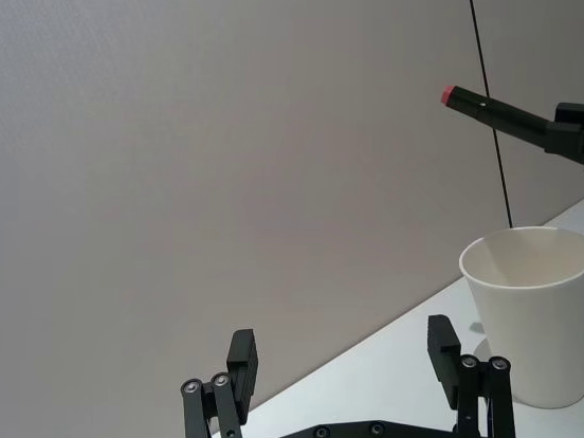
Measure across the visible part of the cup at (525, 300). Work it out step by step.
True size ≈ 13.2 cm
Edges: (519, 399), (530, 227)
Size in pixels = sqrt((530 - 519)^2 + (399 - 227)^2) = 172 px
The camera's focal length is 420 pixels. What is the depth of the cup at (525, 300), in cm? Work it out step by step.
Depth = focal length * true size / size in pixels = 420 * 13.2 / 172 = 32.2 cm
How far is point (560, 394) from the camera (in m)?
0.299
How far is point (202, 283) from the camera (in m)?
0.356
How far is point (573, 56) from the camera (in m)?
0.558
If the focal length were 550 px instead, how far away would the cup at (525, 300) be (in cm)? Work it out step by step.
Depth = focal length * true size / size in pixels = 550 * 13.2 / 172 = 42.2 cm
